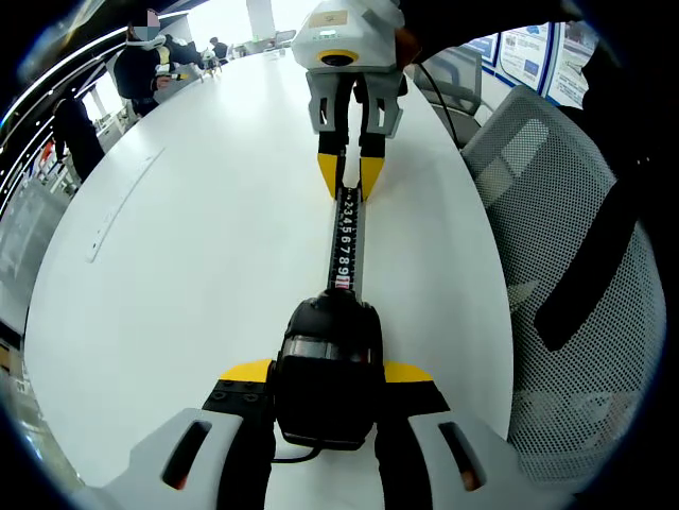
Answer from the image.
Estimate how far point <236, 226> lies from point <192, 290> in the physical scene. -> 8.0 cm.
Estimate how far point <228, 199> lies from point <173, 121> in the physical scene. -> 53.9 cm.
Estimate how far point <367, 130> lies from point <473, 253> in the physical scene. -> 15.4 cm.
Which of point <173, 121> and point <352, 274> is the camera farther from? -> Point <173, 121>.
